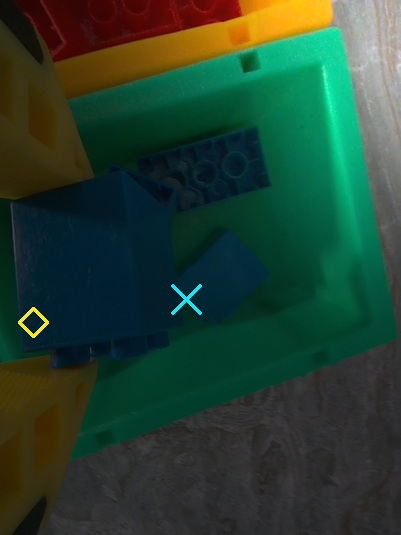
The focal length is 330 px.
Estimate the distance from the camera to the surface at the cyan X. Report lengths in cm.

17 centimetres

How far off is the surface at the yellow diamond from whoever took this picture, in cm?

8 centimetres

